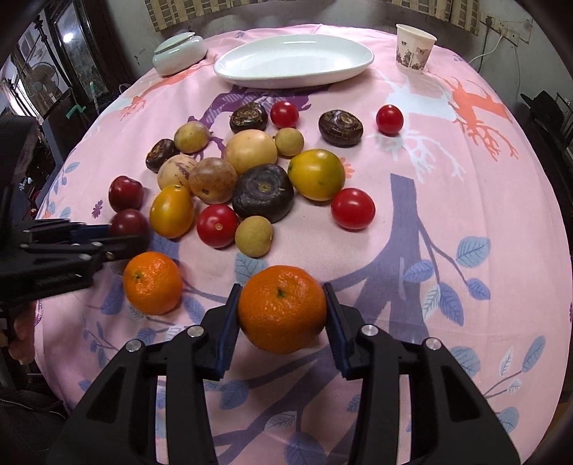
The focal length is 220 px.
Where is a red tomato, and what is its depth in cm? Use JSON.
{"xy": [353, 209], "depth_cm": 14.3}
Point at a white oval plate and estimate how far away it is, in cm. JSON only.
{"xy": [281, 62], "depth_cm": 29.4}
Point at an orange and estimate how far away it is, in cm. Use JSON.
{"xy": [281, 302], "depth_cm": 9.0}
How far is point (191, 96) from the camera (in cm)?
28.3
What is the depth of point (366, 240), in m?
0.15
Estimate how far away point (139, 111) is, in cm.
30.6
